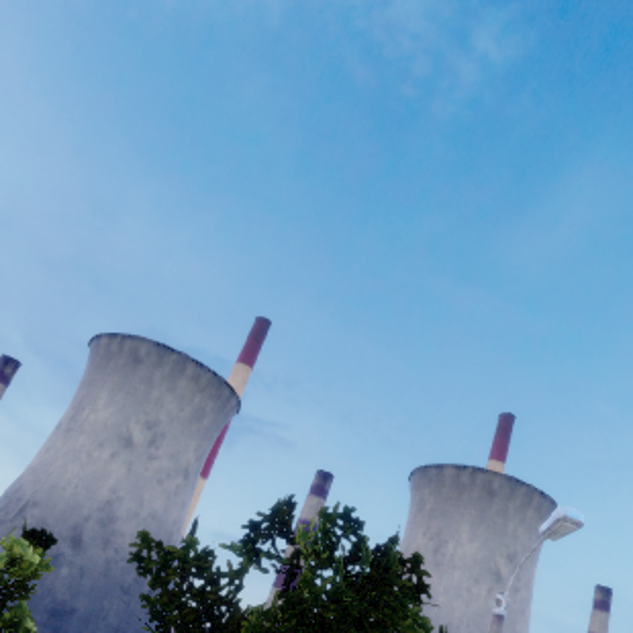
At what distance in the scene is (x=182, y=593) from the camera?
16430mm

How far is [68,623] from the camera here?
7246 cm

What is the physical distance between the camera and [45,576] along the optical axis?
75.3 m

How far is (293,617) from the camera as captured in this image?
40.7ft

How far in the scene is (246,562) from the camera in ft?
54.9

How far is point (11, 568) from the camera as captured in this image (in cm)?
1746

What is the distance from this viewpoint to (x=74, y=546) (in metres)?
78.8
